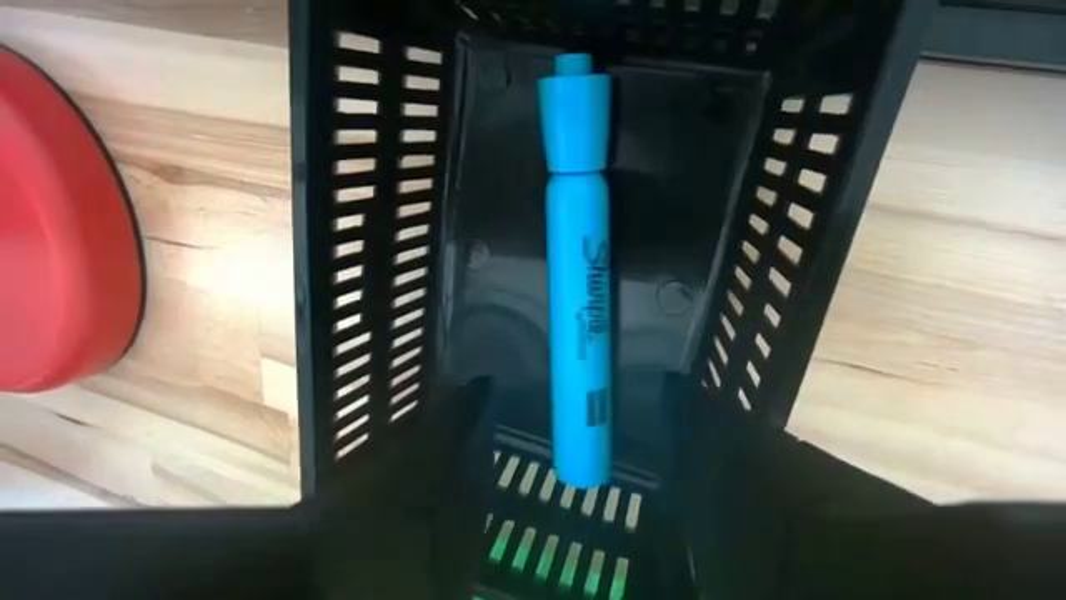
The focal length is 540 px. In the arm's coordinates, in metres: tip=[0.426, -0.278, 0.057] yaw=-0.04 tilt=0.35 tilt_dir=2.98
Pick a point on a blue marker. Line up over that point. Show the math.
Blue marker: at (578, 269)
Where the gripper would land: (631, 308)
Error right in the picture ≈ -0.012 m
Error up in the picture ≈ 0.015 m
Picture right, in the arm's axes = (cos(yaw), sin(yaw)) = (cos(-0.04), sin(-0.04)) = (0.999, -0.040)
Picture up, in the arm's axes = (-sin(yaw), cos(yaw)) = (0.040, 0.999)
Move = error right × picture right + error up × picture up = -0.012 × (0.999, -0.040) + 0.015 × (0.040, 0.999) = (-0.011, 0.015) m
Target = tip + move = (0.426, -0.278) + (-0.011, 0.015) = (0.415, -0.263) m
Distance to move = √((-0.011)² + 0.015²) = 0.019 m
Lined up to begin with (within 0.02 m)? 0.019 < 0.02, so yes
